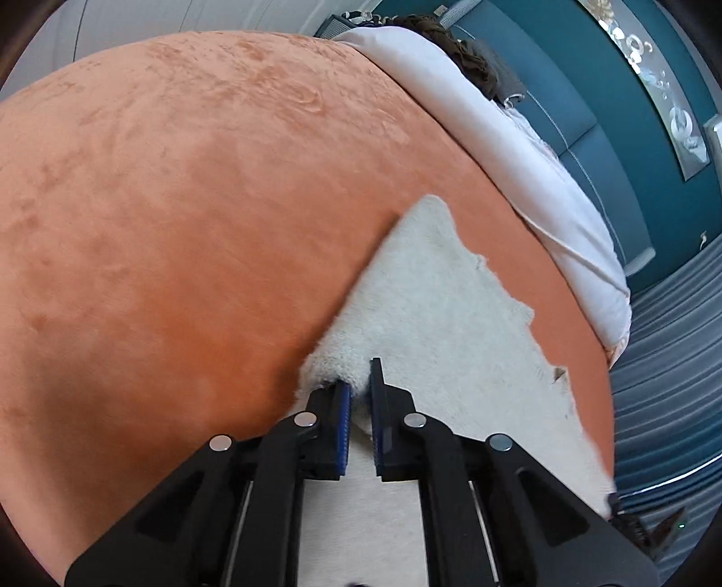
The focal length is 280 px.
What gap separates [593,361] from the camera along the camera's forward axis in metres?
0.658

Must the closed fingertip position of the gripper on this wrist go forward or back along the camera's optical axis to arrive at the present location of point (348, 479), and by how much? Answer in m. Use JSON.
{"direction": "back", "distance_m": 0.023}

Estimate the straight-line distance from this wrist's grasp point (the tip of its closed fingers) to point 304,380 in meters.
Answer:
0.027

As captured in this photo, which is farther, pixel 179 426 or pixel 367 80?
pixel 367 80

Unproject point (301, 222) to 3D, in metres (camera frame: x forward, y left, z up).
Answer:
(0.169, 0.037, 0.046)

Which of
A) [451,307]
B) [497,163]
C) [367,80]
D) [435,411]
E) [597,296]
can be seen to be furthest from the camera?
[597,296]

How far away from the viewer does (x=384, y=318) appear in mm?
158

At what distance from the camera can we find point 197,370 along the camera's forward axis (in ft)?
0.329

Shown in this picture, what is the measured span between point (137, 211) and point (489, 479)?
0.594 ft

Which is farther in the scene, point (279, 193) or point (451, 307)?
point (451, 307)

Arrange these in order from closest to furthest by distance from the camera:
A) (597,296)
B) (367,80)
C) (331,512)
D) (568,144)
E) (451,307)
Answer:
(331,512) → (451,307) → (367,80) → (597,296) → (568,144)

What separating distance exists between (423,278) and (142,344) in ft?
0.583

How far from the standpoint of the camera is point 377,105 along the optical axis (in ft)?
1.143

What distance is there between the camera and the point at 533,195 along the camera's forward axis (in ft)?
1.865

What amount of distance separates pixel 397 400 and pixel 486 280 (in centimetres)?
21.9

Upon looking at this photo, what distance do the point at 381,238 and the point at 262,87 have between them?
196mm

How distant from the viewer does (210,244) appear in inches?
4.96

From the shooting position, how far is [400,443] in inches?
2.88

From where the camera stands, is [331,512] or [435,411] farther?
[435,411]

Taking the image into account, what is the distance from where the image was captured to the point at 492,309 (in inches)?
9.99

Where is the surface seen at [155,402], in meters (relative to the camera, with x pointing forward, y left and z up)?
(0.083, 0.082, -0.043)

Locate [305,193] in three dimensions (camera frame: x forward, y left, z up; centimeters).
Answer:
(18.2, 3.8, 7.0)

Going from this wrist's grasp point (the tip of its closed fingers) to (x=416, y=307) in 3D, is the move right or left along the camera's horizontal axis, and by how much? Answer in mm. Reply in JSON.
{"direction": "right", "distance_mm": 37}

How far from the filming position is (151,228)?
10.7cm

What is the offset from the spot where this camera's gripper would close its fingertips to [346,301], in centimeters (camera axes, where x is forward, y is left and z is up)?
(3.0, 0.8, 3.1)

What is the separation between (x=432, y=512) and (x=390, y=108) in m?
0.489

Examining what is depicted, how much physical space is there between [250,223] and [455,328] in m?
0.159
